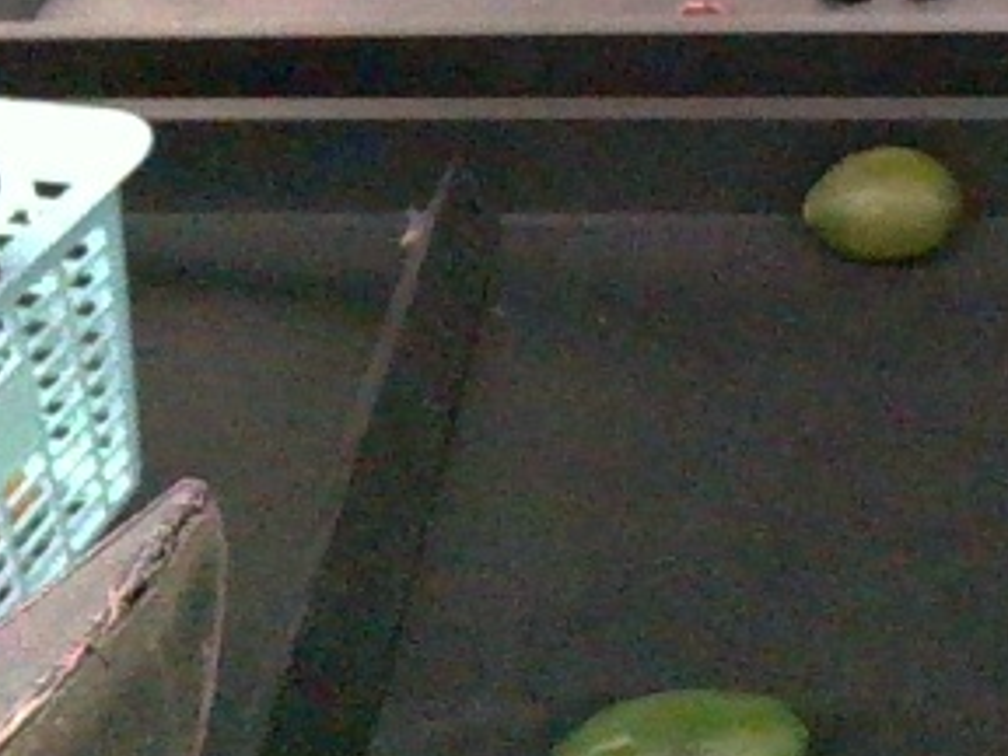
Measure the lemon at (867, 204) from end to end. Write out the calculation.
Actual size ≈ 9.1 cm
Edges: (806, 204), (960, 204)
Apparent size = 960 − 806 = 154 px
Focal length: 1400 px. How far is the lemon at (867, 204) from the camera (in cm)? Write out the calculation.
Depth = focal length × actual size ÷ apparent size = 1400 × 9.1 ÷ 154 = 82.7 cm
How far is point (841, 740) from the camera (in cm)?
55.2
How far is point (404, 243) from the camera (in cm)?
85.8
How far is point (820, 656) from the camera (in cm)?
58.9
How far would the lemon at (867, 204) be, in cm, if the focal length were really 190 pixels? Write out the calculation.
Depth = focal length × actual size ÷ apparent size = 190 × 9.1 ÷ 154 = 11.2 cm
